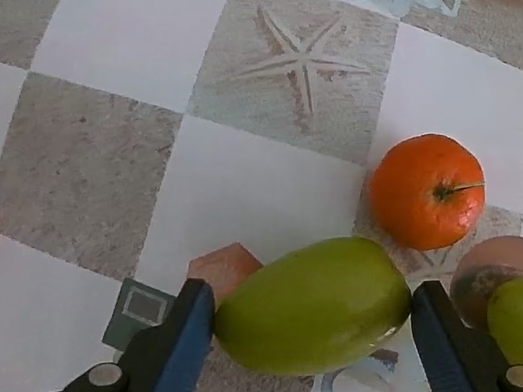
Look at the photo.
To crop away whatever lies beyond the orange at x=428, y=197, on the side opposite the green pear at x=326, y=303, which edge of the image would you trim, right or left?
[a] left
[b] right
b
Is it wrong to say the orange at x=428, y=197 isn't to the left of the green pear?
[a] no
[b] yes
a
